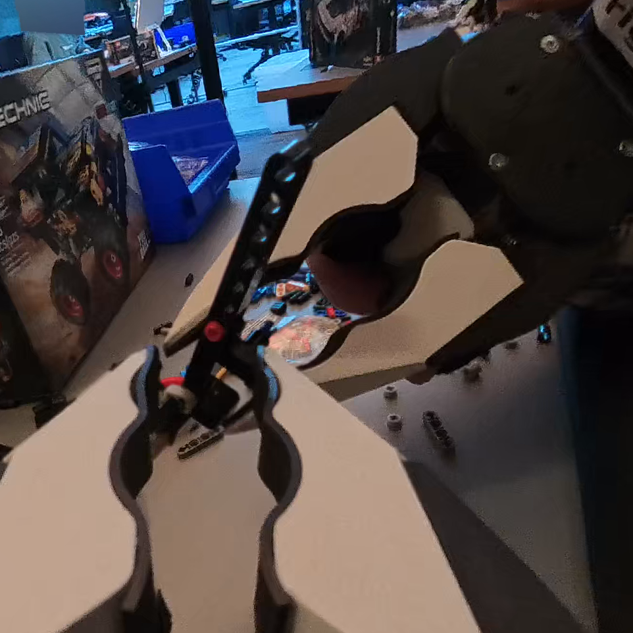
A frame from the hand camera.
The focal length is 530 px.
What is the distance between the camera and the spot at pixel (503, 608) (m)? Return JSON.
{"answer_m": 0.069}
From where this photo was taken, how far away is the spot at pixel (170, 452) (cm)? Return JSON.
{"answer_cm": 29.6}
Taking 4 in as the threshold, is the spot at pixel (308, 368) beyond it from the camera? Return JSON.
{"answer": true}
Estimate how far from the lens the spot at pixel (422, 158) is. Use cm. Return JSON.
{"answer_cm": 19.9}
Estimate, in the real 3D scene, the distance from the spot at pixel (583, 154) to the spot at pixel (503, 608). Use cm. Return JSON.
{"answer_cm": 16.0}
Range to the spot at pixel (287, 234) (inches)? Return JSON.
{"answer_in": 6.6}
